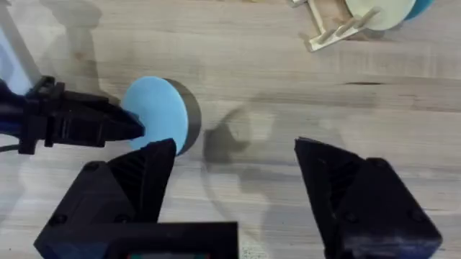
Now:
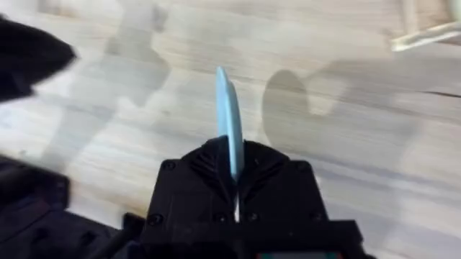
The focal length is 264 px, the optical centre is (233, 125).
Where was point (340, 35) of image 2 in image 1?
[264, 43]
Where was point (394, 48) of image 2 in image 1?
[311, 48]
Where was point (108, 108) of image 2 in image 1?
hidden
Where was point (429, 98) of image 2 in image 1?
[350, 88]
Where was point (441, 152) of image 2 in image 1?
[371, 134]
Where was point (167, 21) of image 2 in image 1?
[90, 48]
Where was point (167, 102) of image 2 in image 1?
hidden
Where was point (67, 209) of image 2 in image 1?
out of view
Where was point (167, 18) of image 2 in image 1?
[89, 44]
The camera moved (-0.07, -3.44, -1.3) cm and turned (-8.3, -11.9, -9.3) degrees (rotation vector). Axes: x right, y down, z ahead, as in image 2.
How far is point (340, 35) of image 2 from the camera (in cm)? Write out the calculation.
In image 1: (264, 43)
Lens distortion: small
Corrected for the turn = (264, 43) rotated by (8.3, 11.9, 9.3) degrees = (343, 5)
Disparity in y = 5 - 35 = -30 px
Pixels from centre = 5 - 125 = -120 px
Depth = (focal length * move down - pixels from centre * move ahead) / disparity = (264 * (-3.44) - (-120) * (-1.3)) / (-30) = (-908.16 - 156) / (-30) = -1064.16 / (-30) = 35.5 cm
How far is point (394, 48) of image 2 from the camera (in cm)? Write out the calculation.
In image 1: (311, 48)
Lens distortion: small
Corrected for the turn = (311, 48) rotated by (8.3, 11.9, 9.3) degrees = (399, 15)
Disparity in y = 15 - 48 = -33 px
Pixels from centre = 15 - 125 = -110 px
Depth = (focal length * move down - pixels from centre * move ahead) / disparity = (264 * (-3.44) - (-110) * (-1.3)) / (-33) = (-908.16 - 143) / (-33) = -1051.16 / (-33) = 31.9 cm
